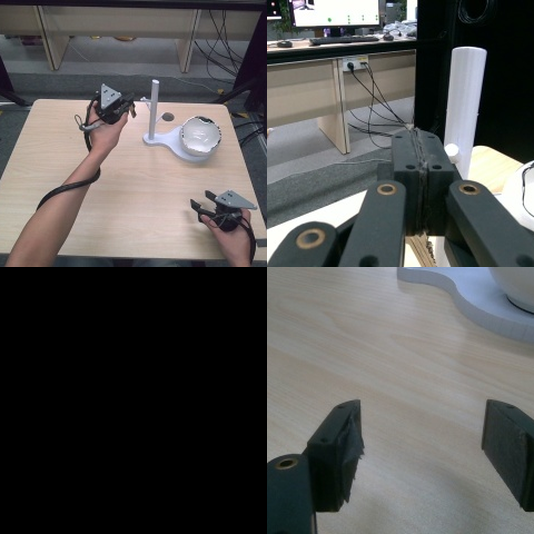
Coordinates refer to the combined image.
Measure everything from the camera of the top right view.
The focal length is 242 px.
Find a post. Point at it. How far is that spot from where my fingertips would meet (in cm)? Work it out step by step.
Where the fingertips would meet: at (414, 149), depth ~ 11.4 cm
Post: at (464, 95), depth ~ 15.0 cm
Ahead = object depth - fingertip depth = 15.0 - 11.4 = 3.6 cm
Right of the fingertips ~ 3.4 cm
Down from the fingertips ~ -3.1 cm
Distance = sqrt(ahead**2 + right**2 + down**2) = sqrt(3.6**2 + 3.4**2 + (-3.1)**2) = 5.8 cm
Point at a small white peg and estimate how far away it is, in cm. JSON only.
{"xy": [451, 151], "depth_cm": 10.4}
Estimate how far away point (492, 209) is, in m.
0.062
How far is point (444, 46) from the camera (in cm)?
121.4
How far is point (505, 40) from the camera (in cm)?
97.6
